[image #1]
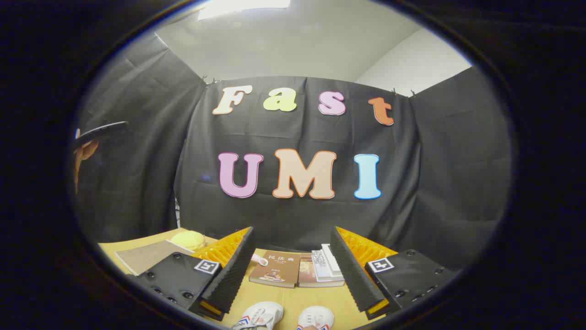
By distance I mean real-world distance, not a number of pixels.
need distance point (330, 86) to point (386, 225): around 122.9 cm
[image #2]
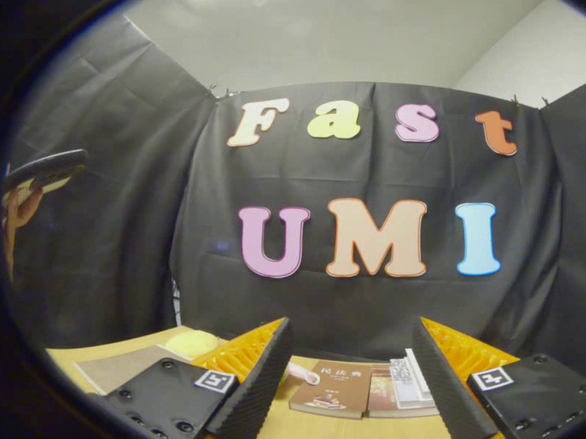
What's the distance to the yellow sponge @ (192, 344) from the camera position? around 57.4 cm
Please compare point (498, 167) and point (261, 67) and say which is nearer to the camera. point (498, 167)
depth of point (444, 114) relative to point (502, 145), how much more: around 14.4 cm
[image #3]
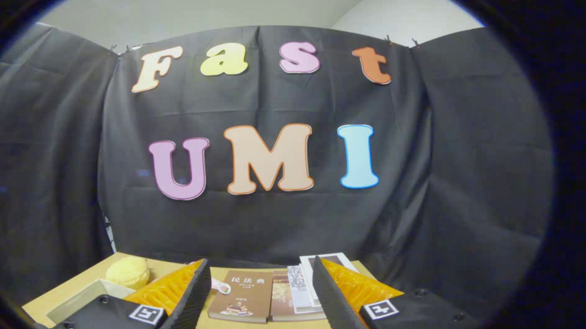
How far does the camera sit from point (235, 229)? around 82.9 cm
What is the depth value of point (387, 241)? around 83.6 cm
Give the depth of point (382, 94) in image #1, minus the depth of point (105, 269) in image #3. 50.3 cm
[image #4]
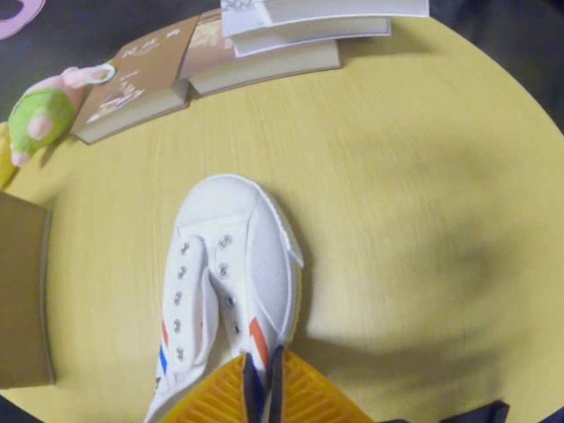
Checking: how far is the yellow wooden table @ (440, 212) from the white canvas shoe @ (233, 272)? around 15.0 cm
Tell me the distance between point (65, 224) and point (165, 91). around 22.1 cm
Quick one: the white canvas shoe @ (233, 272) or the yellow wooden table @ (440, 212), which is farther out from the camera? the yellow wooden table
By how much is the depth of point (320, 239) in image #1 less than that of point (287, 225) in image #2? 15.3 cm
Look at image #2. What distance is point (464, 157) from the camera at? around 77.6 cm
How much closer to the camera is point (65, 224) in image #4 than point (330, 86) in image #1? 73.1 cm
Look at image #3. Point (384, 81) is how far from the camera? around 90.9 cm
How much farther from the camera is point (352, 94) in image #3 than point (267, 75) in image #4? 63.0 cm
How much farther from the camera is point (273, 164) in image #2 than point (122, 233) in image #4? 81.9 cm
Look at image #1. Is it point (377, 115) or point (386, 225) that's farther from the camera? point (377, 115)
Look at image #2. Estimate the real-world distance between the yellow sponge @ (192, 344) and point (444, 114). around 143.2 cm
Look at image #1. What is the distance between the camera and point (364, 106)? around 95.0 cm
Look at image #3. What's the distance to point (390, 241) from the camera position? around 83.4 cm
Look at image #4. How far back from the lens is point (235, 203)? around 17.7 cm
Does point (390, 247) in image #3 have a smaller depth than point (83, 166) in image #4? no
